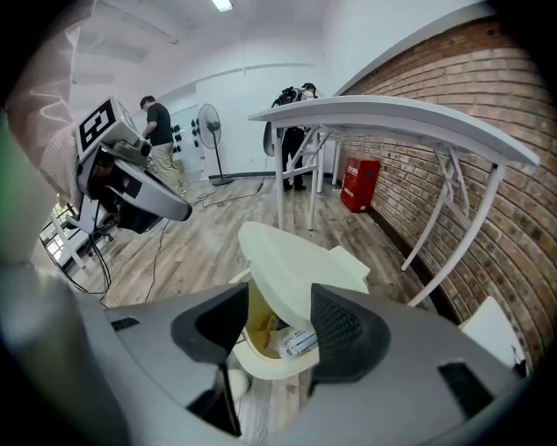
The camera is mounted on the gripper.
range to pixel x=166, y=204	4.4 inches
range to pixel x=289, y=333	13.9 inches
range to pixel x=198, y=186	91.3 inches
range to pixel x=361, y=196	45.3 inches
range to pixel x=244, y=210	54.5 inches
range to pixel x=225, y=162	98.5 inches
